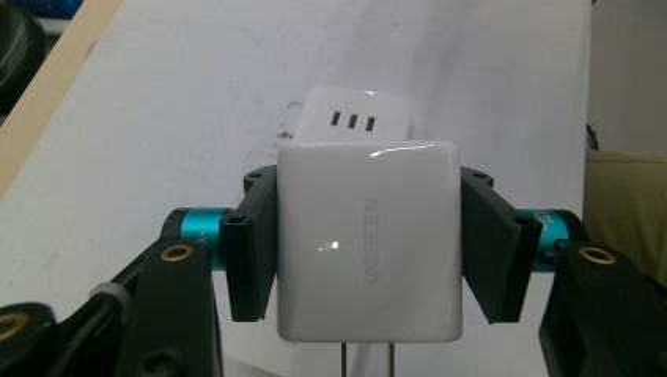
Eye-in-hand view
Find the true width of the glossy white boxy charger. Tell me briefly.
The estimated width of the glossy white boxy charger is 0.049 meters.
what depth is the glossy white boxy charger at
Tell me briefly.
The distance from the camera to the glossy white boxy charger is 0.092 meters.
